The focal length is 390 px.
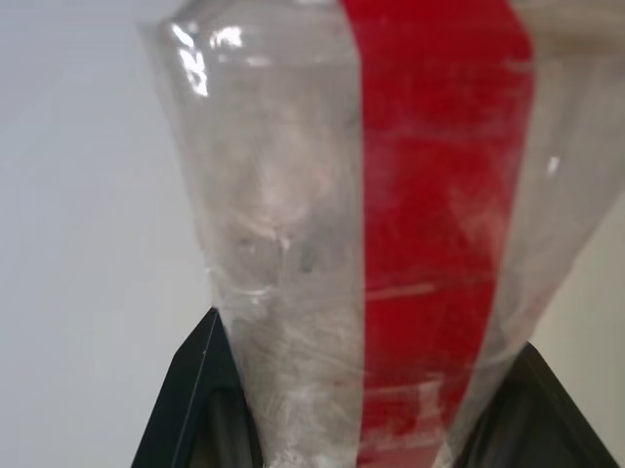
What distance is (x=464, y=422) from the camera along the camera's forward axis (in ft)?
0.23

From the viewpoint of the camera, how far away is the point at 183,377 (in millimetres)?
65

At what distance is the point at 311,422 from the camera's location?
0.222 ft

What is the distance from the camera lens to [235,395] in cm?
6.4

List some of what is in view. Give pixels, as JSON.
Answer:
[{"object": "clear bottle", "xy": [282, 245]}]
